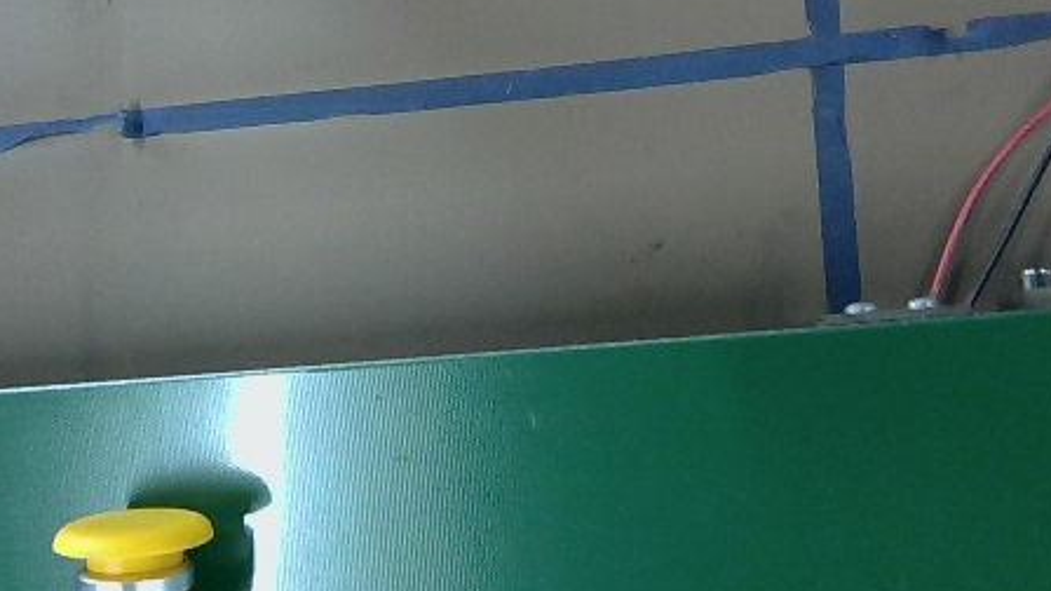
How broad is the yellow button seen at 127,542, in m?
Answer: 0.019 m
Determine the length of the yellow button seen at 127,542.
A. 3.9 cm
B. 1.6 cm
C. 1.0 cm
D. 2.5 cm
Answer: A. 3.9 cm
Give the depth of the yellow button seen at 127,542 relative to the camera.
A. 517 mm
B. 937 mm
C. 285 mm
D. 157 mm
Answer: C. 285 mm
